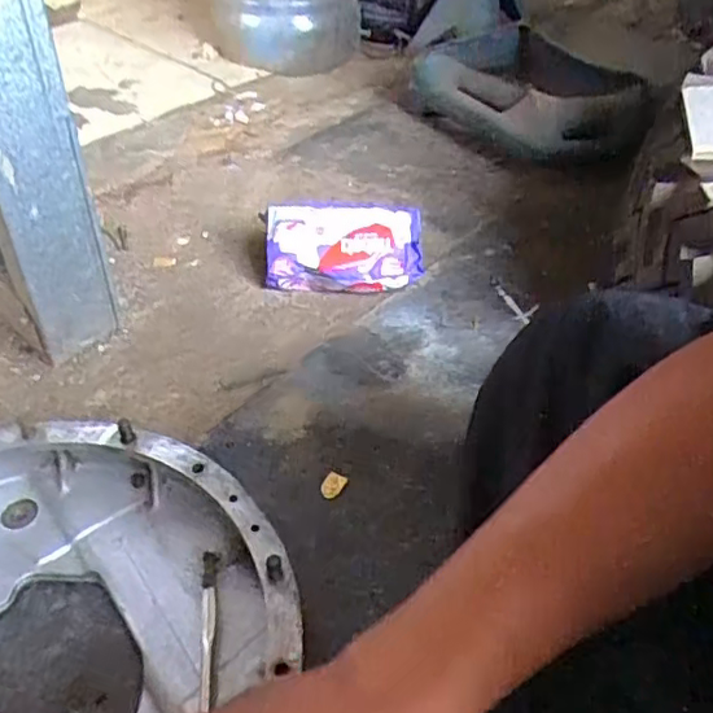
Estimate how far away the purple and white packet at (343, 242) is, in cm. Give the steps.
Opposite edges: (265, 249), (422, 249)
Actual span: about 16.1 cm
Apparent span = 422 - 265 = 157 px
Focal length: about 740 px
Depth = focal length * actual span / apparent span = 740 * 16.1 / 157 = 75.9 cm
